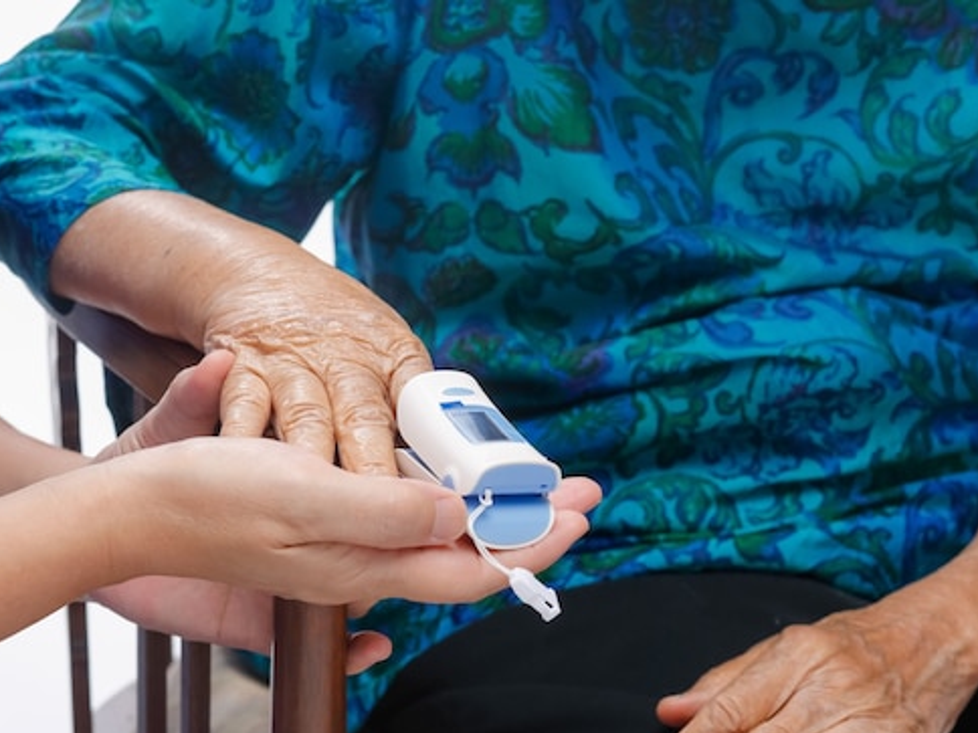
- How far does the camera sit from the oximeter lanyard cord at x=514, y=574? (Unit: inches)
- That's 27.7 inches.
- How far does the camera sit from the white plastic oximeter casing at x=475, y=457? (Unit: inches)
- That's 28.0 inches.
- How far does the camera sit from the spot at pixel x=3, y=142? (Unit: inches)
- That's 36.5 inches.
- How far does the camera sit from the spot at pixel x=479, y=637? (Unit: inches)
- That's 36.7 inches.
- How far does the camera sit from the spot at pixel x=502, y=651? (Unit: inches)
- That's 36.4 inches.
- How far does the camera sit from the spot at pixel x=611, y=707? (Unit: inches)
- That's 34.4 inches.
